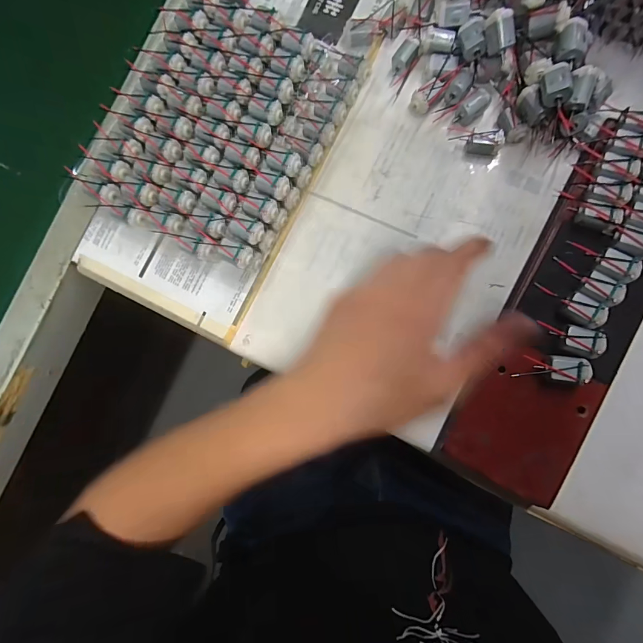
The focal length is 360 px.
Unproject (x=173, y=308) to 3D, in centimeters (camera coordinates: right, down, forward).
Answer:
(-13.8, -1.2, 33.1)

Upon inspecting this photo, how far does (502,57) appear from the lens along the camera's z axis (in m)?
0.290

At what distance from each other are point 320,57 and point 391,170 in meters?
0.123

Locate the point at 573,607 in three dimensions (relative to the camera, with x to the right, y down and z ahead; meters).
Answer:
(0.675, 0.768, 0.953)

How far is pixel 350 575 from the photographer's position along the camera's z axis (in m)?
0.363

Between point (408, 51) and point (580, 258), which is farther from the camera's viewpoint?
point (408, 51)

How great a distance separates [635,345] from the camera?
0.287m

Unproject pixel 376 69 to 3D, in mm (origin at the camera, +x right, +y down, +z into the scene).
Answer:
(52, -238, 336)

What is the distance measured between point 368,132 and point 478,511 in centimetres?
40.0

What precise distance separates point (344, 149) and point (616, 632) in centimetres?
136.2

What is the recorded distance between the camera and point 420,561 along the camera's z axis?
1.202 feet

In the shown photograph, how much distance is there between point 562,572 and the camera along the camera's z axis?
0.974 meters

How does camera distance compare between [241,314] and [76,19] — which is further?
[76,19]

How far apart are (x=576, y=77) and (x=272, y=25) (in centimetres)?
25.2

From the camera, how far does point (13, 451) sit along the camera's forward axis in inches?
15.28

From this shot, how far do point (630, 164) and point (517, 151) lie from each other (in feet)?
0.269

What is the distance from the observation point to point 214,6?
32.5 cm

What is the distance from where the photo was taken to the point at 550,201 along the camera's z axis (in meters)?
0.303

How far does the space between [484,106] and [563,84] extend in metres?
0.060

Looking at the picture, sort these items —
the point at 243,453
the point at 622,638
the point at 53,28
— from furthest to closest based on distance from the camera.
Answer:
1. the point at 622,638
2. the point at 53,28
3. the point at 243,453

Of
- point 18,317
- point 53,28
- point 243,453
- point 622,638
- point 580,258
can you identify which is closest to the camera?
point 243,453

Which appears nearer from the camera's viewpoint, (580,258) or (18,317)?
(580,258)

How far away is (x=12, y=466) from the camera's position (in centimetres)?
39.4
